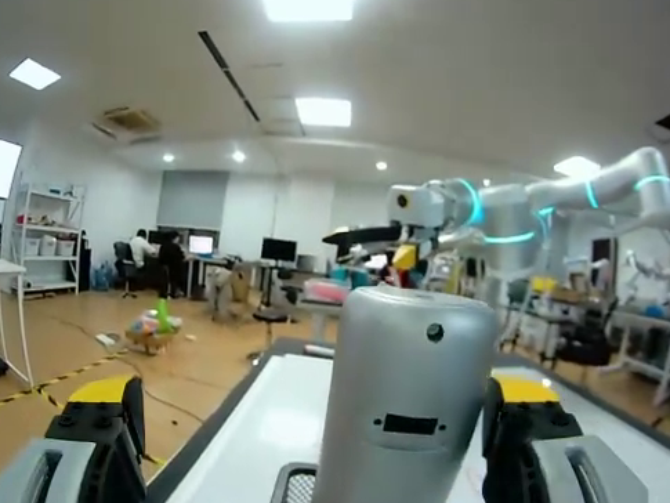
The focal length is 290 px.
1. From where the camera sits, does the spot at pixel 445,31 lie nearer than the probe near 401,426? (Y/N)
N
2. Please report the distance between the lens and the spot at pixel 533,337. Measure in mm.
The spot at pixel 533,337 appears at a camera distance of 3036 millimetres.
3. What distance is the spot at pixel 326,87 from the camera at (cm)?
The z-distance from the camera to the spot at pixel 326,87 is 261 centimetres.
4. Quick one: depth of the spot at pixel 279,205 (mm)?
The spot at pixel 279,205 sits 4952 millimetres from the camera.
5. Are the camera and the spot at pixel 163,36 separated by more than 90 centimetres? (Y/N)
Y
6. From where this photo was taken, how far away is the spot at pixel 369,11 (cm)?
The depth of the spot at pixel 369,11 is 152 centimetres.
